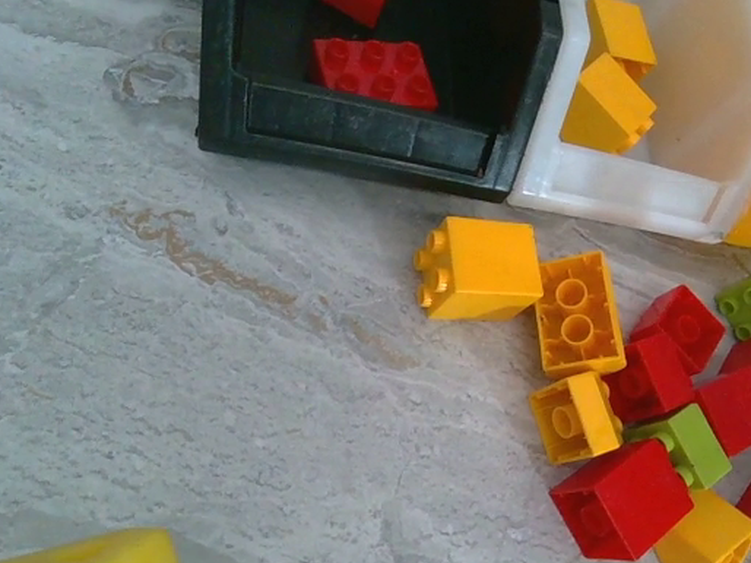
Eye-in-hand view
- If the hand sits mid-frame, which side of it, left or right, has more room to spare because of the black bin at pixel (491, 46)?
- left
- To push the black bin at pixel (491, 46) off the nearer of the photo's left and right edges, which side of it do I poke, right or left?
- left
- For the red lego at pixel (627, 497) to come late in a sideways sweep across the picture, which side should the sweep start on, left or right?
- left
- If the gripper moved right, as seen from its wrist camera, would that carry it toward the red lego at pixel (627, 497)?
- yes
